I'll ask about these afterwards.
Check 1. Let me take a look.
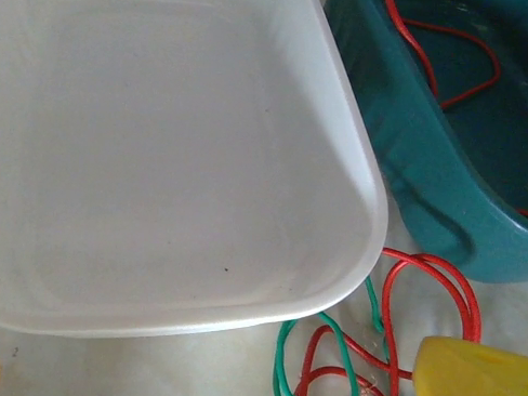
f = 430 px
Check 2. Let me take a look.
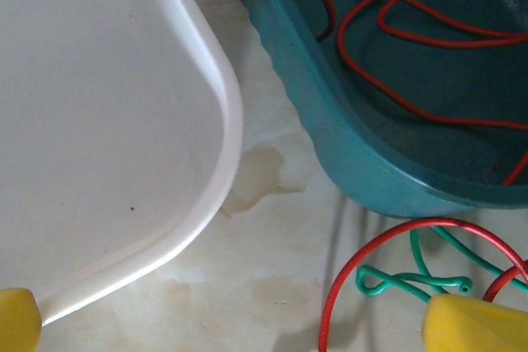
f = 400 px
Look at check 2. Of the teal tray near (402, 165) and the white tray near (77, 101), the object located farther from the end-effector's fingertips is the white tray.
